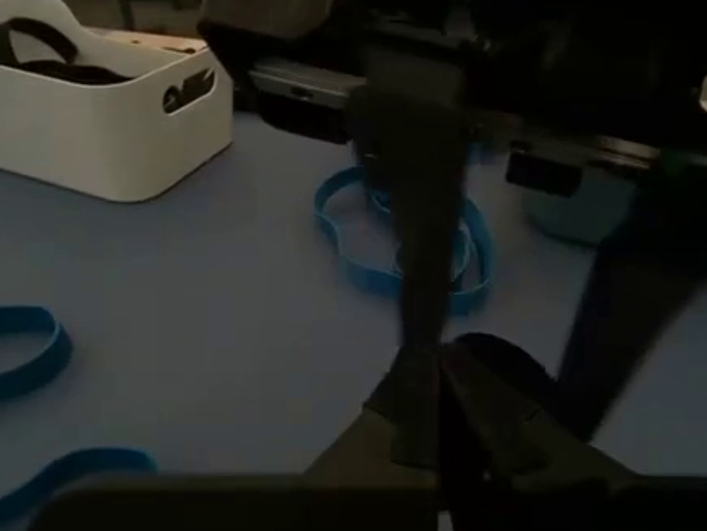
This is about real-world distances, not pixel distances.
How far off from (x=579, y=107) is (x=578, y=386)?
0.210ft

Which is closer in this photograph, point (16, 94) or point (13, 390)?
point (13, 390)

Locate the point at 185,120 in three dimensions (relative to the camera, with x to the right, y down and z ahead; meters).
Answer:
(-0.119, -0.103, 0.384)

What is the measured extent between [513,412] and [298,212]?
298mm

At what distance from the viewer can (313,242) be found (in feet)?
1.095

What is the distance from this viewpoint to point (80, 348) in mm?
261

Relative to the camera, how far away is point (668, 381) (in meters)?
0.249

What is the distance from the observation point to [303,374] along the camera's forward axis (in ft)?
0.818

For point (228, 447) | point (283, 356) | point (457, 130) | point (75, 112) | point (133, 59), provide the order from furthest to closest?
point (133, 59)
point (75, 112)
point (283, 356)
point (228, 447)
point (457, 130)

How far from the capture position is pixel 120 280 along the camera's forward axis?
0.300 meters

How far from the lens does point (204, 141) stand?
0.405 metres

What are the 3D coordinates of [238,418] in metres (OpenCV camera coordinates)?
(-0.050, 0.067, 0.230)

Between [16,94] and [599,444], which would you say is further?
[16,94]

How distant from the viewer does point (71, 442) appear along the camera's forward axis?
0.220m

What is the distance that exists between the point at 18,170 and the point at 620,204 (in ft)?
1.322

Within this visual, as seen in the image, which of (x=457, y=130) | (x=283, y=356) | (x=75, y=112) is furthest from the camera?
(x=75, y=112)

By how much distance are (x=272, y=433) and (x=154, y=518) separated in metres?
0.197

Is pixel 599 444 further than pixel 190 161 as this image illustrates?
No

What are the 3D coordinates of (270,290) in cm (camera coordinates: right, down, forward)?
(-4.5, 1.4, 29.6)

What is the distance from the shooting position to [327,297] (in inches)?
11.51

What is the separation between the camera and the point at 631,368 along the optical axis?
0.110 metres

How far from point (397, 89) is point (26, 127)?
0.336 meters

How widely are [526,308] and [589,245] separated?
0.079 metres
